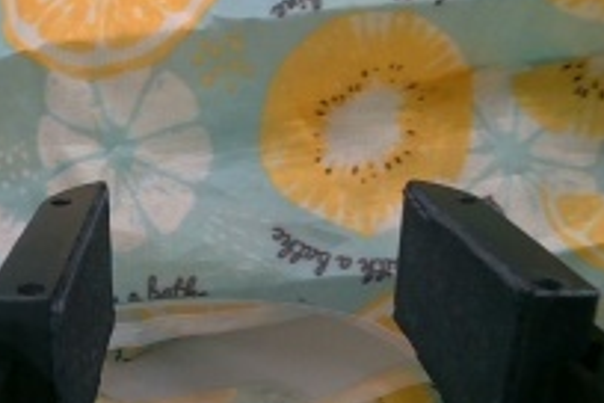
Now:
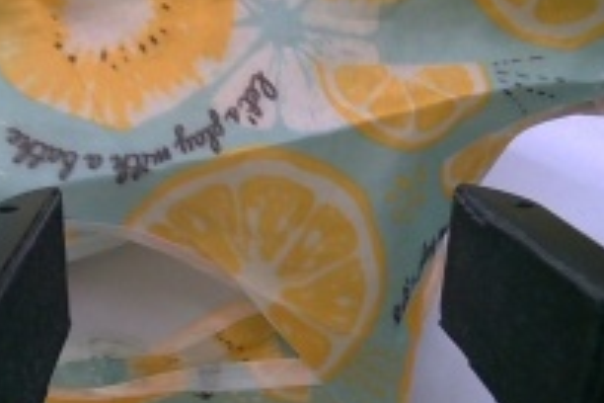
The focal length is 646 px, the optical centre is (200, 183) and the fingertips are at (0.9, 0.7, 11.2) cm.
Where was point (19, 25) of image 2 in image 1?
[288, 140]
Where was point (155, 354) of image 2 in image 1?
out of view
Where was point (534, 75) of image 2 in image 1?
out of view
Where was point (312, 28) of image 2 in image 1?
[539, 159]
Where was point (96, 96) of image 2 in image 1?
[347, 205]
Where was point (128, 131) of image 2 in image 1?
[373, 238]
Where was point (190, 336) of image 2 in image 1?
[354, 397]
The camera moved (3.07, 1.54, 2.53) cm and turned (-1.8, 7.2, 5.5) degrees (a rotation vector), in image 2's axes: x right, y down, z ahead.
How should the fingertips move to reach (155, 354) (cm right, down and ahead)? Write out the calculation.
Match in image 1: out of view, so can't triangulate
Depth ≈ 19.1 cm
Right of the camera = (x - centre x) · depth / focal length = (155 - 200) · 19.1 / 646 = -1.3 cm
Down from the camera = (y - centre y) · depth / focal length = (354 - 183) · 19.1 / 646 = 5.1 cm
Offset = (right, down, depth) - fingertips = (-1.3, 5.1, 19.1) - (0.9, 0.7, 11.2) = (-2.2, 4.4, 7.9) cm
Between the fingers? no
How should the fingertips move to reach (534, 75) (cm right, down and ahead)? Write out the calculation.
Match in image 1: out of view, so can't triangulate
Depth ≈ 13.1 cm
Right of the camera = (x - centre x) · depth / focal length = (534 - 200) · 13.1 / 646 = 6.8 cm
Down from the camera = (y - centre y) · depth / focal length = (75 - 183) · 13.1 / 646 = -2.2 cm
Offset = (right, down, depth) - fingertips = (6.8, -2.2, 13.1) - (0.9, 0.7, 11.2) = (5.9, -2.9, 1.9) cm
Between the fingers? no
